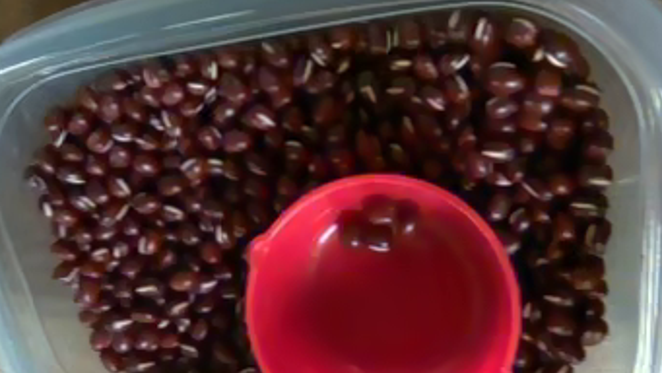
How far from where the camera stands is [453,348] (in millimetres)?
143

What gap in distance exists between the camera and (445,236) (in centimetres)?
14.2

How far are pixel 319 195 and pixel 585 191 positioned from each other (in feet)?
0.182

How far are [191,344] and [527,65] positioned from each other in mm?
109

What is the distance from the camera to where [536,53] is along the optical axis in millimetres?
130

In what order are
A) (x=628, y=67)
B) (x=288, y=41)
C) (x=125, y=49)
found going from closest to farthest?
1. (x=628, y=67)
2. (x=125, y=49)
3. (x=288, y=41)

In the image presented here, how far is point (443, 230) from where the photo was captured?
0.142m

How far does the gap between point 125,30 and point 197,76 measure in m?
0.031

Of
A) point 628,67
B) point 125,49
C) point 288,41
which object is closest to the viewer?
point 628,67

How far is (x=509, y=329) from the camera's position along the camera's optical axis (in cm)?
13.5

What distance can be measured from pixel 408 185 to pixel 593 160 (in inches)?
1.45

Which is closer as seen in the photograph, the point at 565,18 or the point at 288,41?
the point at 565,18

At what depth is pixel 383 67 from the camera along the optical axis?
0.147 metres

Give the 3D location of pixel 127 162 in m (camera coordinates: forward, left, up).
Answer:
(0.158, 0.052, 0.006)

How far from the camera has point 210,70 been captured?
151 millimetres

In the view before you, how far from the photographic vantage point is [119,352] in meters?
0.167

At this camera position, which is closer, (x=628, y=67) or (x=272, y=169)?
(x=628, y=67)

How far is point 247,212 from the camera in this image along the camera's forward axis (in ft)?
0.526

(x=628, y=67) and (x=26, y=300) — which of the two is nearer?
(x=628, y=67)

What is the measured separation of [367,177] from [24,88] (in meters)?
0.077

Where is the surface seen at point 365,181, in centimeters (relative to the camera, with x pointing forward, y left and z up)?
(13.8, -0.7, 0.1)

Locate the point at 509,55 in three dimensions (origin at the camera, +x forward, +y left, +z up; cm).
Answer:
(13.4, -3.6, 2.6)

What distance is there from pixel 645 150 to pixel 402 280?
58 millimetres
